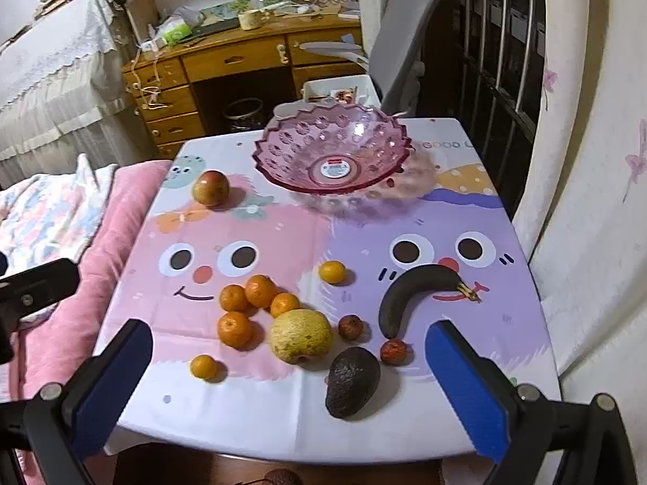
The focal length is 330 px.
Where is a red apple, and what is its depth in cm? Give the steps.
Location: (211, 188)
Endpoints: (202, 205), (222, 173)
Span in the image = √((222 − 202)² + (205 − 173)²) = 38 px
True span ≈ 6.8 cm
Depth = focal length × true span ÷ span in the image = 330 × 6.8 ÷ 38 = 59.1 cm
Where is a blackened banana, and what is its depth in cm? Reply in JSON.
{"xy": [414, 288], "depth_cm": 39.6}
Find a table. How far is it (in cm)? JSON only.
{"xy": [503, 340], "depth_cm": 33.5}
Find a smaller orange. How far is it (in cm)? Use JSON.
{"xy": [204, 366], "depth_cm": 37.0}
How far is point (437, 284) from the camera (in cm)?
39.7
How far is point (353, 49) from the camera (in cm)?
110.2
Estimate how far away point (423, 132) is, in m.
0.646
